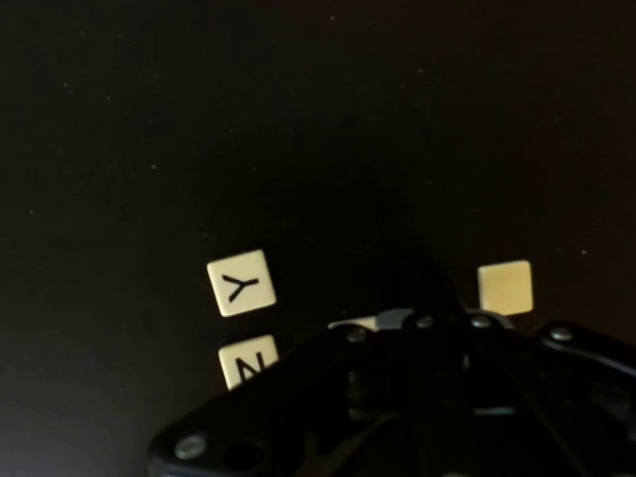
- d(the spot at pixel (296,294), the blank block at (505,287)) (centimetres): 7.6
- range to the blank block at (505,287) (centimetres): 17.6
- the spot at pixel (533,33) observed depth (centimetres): 16.6
